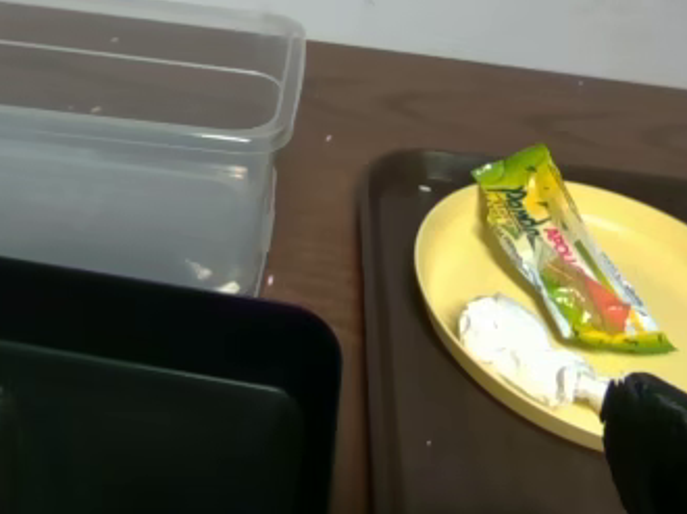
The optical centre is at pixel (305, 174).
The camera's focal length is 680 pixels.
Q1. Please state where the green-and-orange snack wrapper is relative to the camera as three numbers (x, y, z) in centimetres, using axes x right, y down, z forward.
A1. (14.0, 6.7, 32.3)

